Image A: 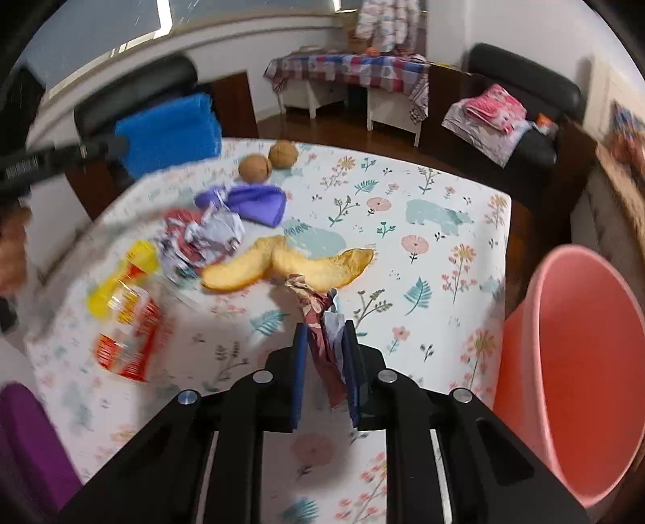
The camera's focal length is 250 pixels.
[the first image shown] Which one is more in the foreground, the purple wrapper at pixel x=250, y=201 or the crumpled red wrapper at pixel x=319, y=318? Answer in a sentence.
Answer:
The crumpled red wrapper is closer to the camera.
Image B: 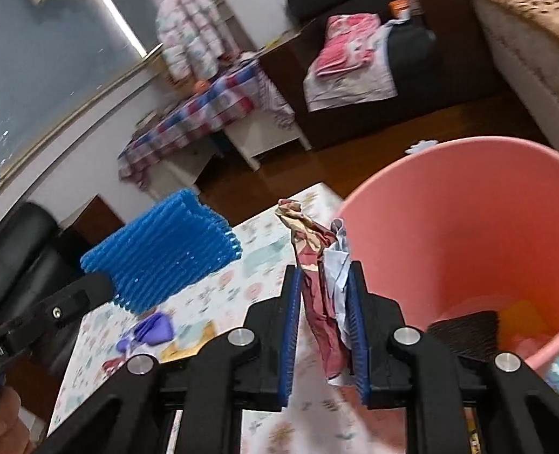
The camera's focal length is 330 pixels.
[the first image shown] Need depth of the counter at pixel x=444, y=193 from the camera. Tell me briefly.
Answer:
Maybe 9.0 in.
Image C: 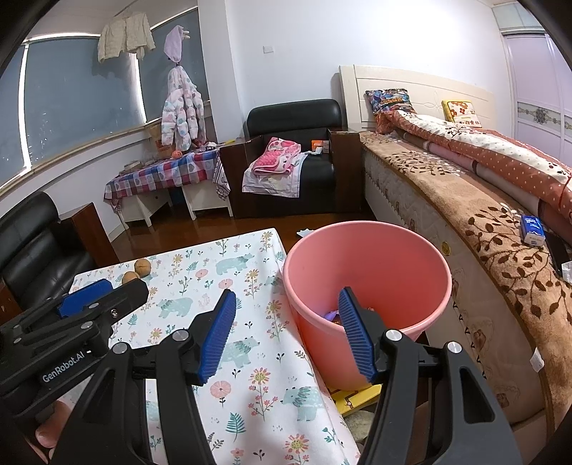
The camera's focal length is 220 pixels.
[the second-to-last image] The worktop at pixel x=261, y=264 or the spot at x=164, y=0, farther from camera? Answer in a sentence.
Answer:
I think the spot at x=164, y=0.
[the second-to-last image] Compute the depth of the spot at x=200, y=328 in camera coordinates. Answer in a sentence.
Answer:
I'd estimate 14.1 in.
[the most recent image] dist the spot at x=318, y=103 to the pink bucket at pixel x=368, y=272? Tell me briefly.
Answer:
About 67.6 in.
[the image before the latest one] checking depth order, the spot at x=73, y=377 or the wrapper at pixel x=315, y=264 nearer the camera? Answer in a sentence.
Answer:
The wrapper at pixel x=315, y=264 is nearer.
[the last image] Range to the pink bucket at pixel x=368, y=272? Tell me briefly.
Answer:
Close to 14.8 in.
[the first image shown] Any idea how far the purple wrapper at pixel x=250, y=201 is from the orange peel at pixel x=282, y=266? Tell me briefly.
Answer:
Roughly 3.6 in in a straight line.
